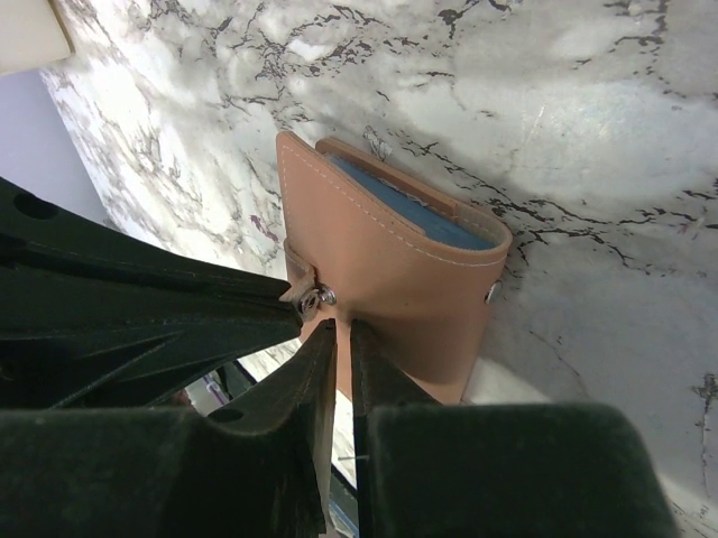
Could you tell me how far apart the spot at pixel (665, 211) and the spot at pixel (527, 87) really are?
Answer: 0.035 m
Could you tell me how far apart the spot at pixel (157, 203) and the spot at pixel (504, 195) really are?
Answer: 0.350 m
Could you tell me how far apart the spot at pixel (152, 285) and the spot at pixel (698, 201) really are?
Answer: 0.130 m
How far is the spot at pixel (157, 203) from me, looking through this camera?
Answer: 0.380 m
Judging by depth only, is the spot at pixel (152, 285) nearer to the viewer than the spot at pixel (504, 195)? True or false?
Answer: False
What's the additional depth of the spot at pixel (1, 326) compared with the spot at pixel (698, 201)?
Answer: 0.021 m
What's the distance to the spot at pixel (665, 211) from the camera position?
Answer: 0.079 m
